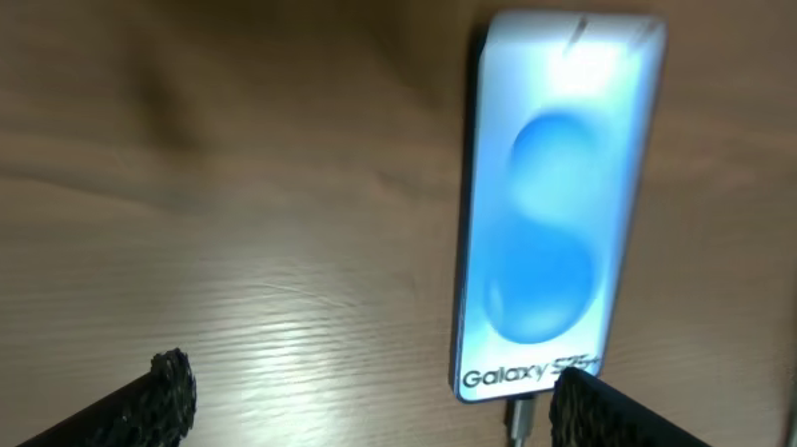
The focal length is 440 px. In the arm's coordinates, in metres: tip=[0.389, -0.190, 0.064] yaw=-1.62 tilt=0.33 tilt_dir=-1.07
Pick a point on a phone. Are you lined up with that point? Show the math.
Phone: at (564, 71)
Going straight down, the gripper lands at: (316, 279)
Offset right in the image ≈ 0.086 m
Offset up in the image ≈ 0.074 m
Image right, in the arm's axes = (cos(yaw), sin(yaw)) = (cos(-1.62), sin(-1.62)) = (-0.049, -0.999)
Image up, in the arm's axes = (-sin(yaw), cos(yaw)) = (0.999, -0.049)
Move = offset right × image right + offset up × image up = 0.086 × (-0.049, -0.999) + 0.074 × (0.999, -0.049) = (0.070, -0.090) m
Goal = tip + move = (0.389, -0.190) + (0.070, -0.090) = (0.459, -0.280) m
Length of the move = √(0.070² + (-0.090)²) = 0.114 m
Lined up (within 0.02 m)? 0.114 ≥ 0.02, so no
